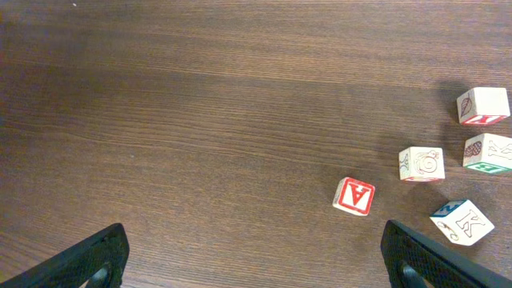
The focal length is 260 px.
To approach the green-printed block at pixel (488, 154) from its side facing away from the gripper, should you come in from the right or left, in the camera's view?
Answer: right
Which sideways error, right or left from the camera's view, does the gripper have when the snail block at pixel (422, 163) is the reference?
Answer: left
